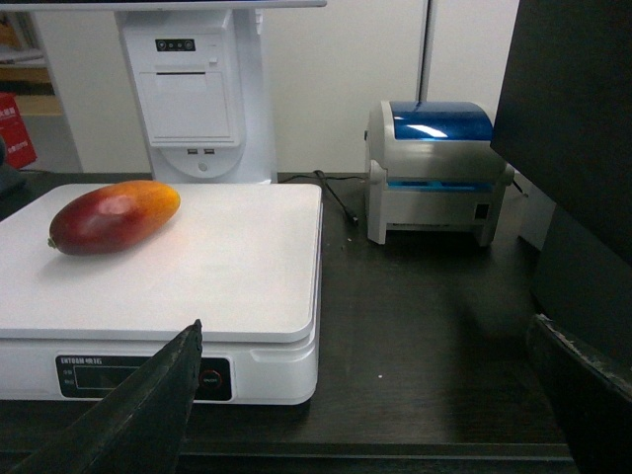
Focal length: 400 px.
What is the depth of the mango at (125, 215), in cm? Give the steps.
Actual span ≈ 12.4 cm
Opposite edges: (49, 240), (180, 197)
Span in the image = √((180 - 49)² + (240 - 197)²) = 138 px
Distance = focal length · actual span / span in the image = 400 · 12.4 / 138 = 35.9 cm
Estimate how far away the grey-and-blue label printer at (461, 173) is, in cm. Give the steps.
Actual span ≈ 19.1 cm
Opposite edges: (367, 172), (514, 175)
Span in the image = √((514 - 367)² + (175 - 172)²) = 147 px
Distance = focal length · actual span / span in the image = 400 · 19.1 / 147 = 52.0 cm
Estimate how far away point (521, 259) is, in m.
0.542
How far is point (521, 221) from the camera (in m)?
0.637
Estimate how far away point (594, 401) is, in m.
0.077
